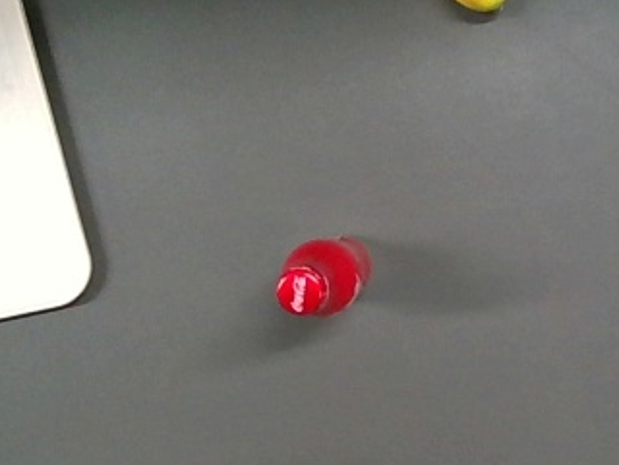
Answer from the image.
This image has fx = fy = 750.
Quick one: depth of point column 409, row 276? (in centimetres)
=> 59.7
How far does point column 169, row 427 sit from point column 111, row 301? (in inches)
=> 4.5
